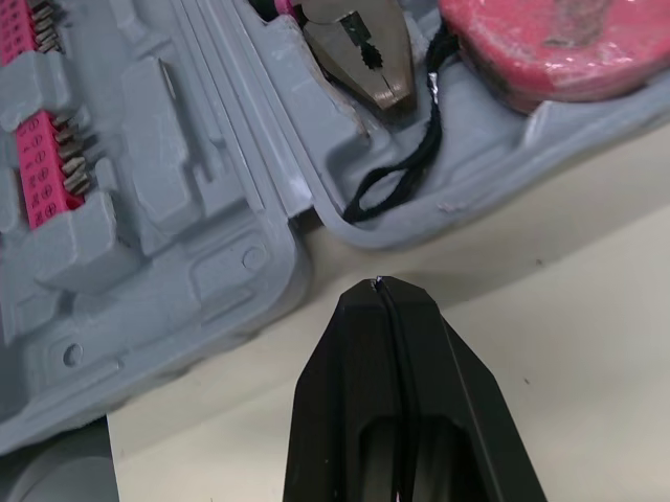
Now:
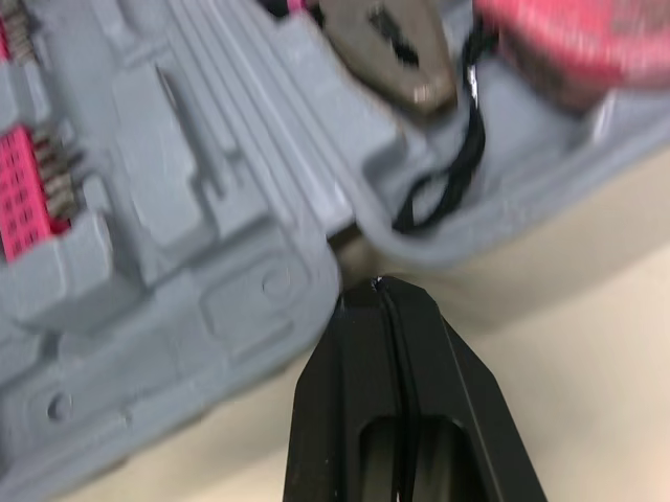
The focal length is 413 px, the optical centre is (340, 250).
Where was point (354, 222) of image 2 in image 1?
moved
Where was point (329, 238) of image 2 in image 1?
moved
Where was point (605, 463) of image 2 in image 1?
out of view
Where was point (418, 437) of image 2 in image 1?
on the gripper
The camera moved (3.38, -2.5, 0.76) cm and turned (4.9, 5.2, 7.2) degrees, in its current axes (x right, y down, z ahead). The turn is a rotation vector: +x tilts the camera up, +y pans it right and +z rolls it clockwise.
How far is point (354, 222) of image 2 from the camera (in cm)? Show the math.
In image 1: it moved, so can't triangulate
Estimated depth ~ 9.3 cm
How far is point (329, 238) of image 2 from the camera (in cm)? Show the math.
In image 1: it moved, so can't triangulate
Estimated depth ~ 9.6 cm
